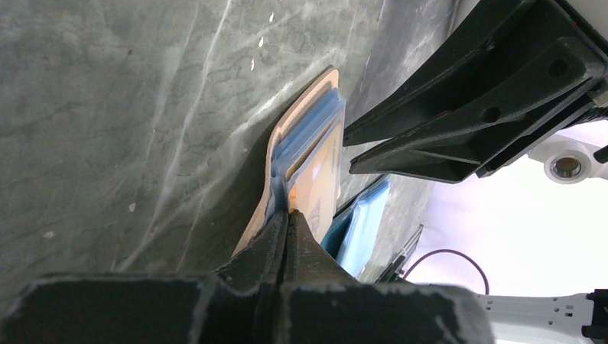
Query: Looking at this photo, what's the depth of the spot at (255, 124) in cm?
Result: about 14 cm
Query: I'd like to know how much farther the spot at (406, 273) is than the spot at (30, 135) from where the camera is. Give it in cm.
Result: about 79 cm
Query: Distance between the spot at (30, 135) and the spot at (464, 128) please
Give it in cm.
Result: about 18 cm
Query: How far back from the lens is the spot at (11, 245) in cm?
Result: about 8 cm
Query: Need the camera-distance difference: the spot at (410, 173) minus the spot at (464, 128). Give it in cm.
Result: about 4 cm
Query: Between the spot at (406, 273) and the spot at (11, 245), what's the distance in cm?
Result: about 89 cm
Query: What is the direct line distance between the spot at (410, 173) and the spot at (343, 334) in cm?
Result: about 19 cm
